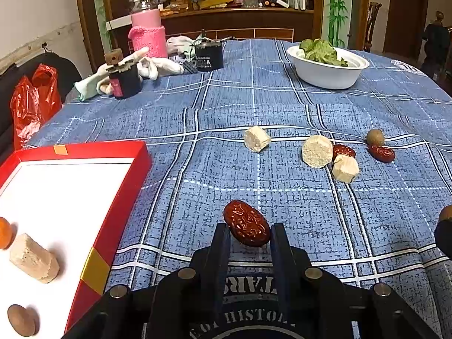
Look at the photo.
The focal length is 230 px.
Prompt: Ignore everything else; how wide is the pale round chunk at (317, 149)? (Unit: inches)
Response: 1.2 inches.

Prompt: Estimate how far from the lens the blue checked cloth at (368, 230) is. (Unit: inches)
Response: 6.4 inches.

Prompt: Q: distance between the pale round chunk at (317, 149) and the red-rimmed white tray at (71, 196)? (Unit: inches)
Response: 10.0 inches.

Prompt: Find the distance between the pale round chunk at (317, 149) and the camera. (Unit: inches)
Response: 8.3 inches.

